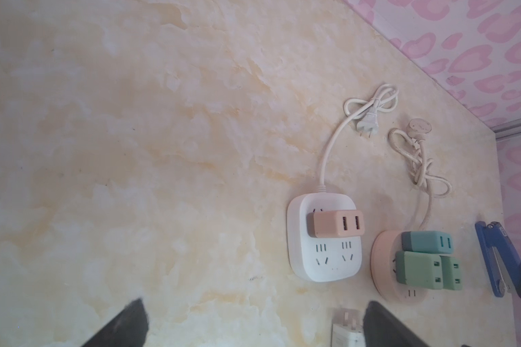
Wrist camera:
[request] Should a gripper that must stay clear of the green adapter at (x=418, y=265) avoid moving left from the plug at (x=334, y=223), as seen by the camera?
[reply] no
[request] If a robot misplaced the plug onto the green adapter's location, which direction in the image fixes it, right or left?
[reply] left
